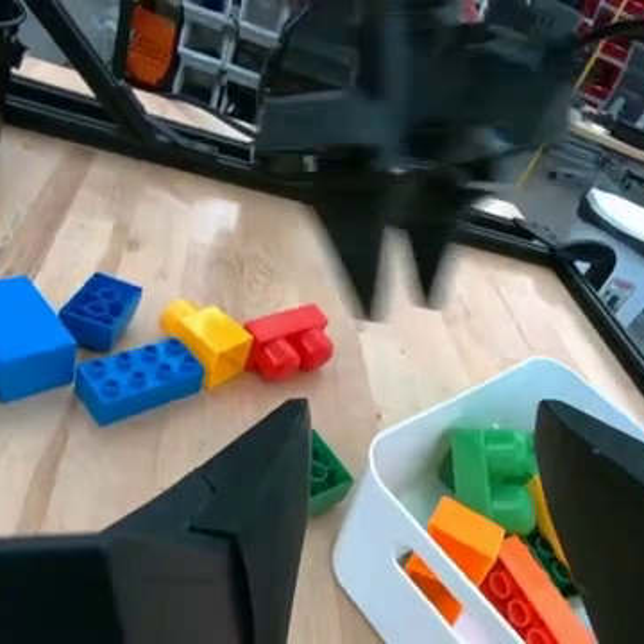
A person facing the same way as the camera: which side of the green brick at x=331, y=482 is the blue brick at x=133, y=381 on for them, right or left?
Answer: Left
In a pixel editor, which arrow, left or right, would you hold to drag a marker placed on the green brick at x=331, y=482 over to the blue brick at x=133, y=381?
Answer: Left
